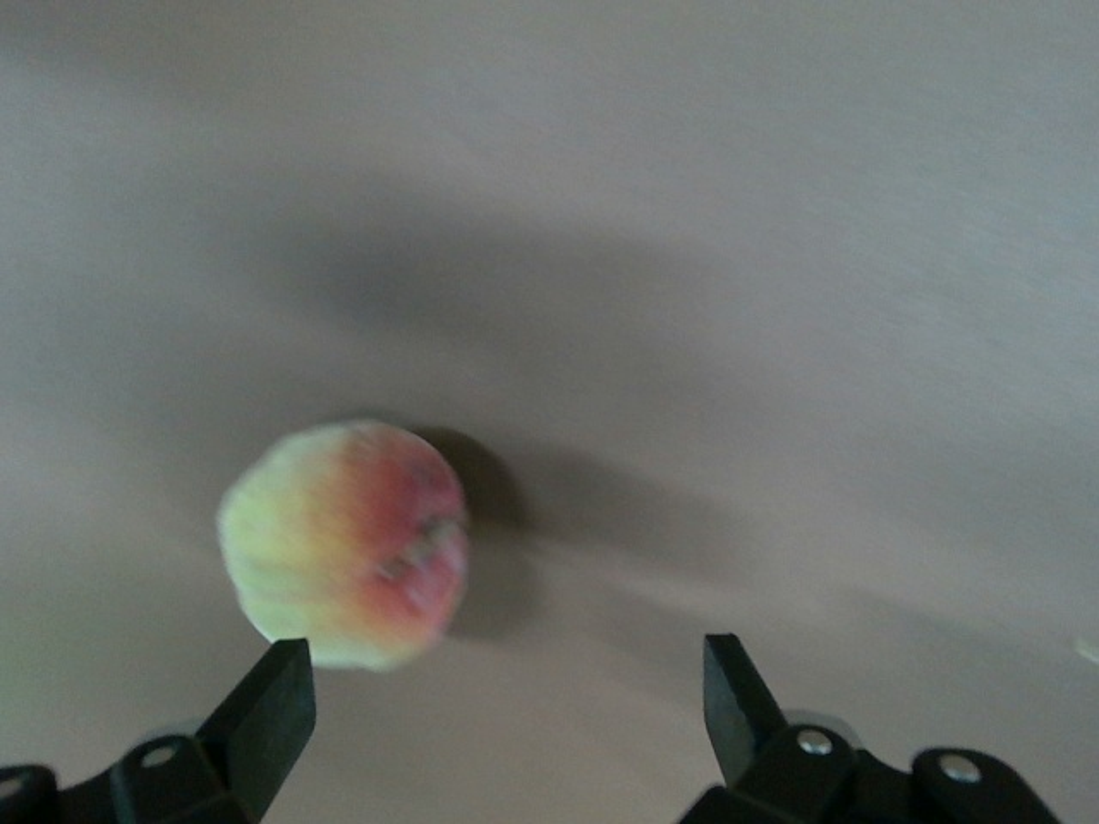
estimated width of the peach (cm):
7.6
